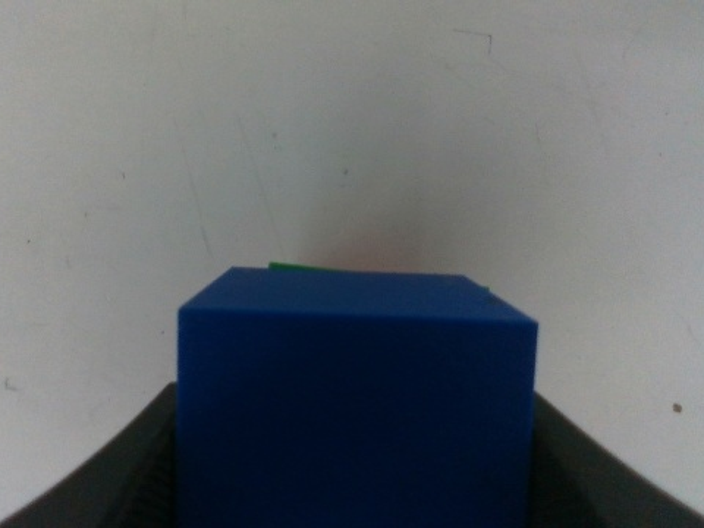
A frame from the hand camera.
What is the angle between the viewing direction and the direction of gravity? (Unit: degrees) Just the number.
9

